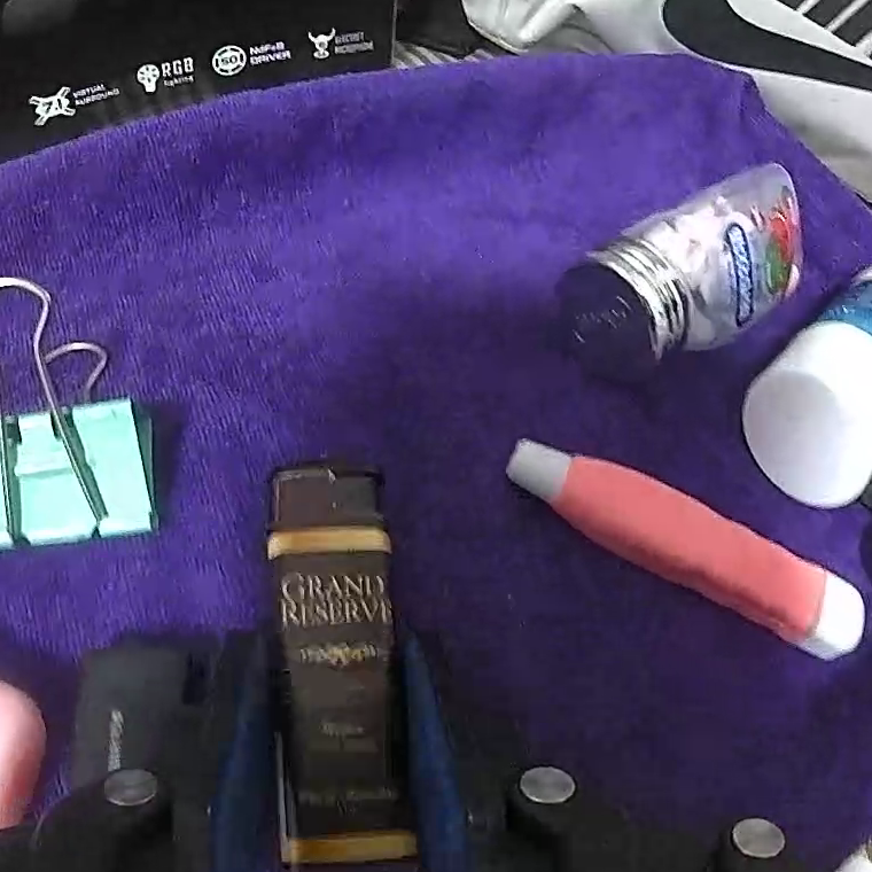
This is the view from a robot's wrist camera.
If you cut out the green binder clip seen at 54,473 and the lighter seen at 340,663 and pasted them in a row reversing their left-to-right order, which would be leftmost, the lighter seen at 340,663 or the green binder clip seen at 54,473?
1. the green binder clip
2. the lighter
2
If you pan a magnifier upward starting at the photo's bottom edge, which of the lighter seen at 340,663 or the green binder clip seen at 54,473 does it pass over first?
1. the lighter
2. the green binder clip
1
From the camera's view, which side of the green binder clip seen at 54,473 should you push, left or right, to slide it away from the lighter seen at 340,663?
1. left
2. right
2
